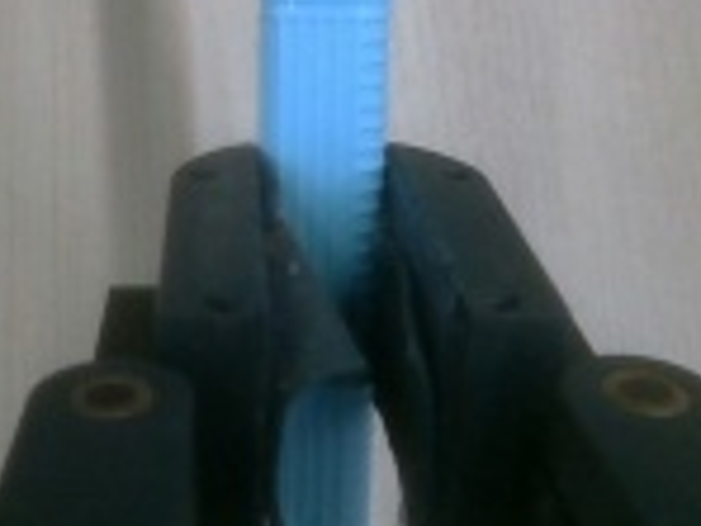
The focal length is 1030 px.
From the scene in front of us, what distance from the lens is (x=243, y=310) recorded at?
72 millimetres

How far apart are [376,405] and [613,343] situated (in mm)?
79

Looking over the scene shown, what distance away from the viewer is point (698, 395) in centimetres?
7.3

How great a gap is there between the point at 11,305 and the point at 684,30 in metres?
0.112

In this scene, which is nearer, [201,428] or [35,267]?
[201,428]

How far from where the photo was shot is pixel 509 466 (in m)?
0.077

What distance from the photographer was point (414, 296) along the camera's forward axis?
8.4 cm

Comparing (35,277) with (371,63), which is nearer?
(371,63)

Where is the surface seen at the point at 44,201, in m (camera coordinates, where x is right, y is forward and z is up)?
(-0.045, 0.149, 0.009)

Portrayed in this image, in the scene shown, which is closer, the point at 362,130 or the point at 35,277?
the point at 362,130

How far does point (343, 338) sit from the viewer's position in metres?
0.086

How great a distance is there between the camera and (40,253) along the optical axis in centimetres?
14.9

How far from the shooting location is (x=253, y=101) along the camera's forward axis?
15.4 cm

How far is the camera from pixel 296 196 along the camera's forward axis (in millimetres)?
87

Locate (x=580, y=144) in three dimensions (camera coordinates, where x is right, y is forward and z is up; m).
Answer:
(0.035, 0.162, 0.019)

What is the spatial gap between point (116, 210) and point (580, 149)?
0.071 m

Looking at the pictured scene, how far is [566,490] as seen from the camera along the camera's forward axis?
7.0 cm

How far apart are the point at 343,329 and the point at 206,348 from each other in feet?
0.058

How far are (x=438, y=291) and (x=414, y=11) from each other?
89mm

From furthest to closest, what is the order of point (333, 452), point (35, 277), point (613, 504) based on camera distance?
point (35, 277)
point (333, 452)
point (613, 504)

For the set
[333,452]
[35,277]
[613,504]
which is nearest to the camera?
[613,504]

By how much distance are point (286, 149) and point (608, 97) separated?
0.092 m

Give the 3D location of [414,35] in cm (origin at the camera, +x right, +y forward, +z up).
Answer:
(1.0, 15.8, 3.5)
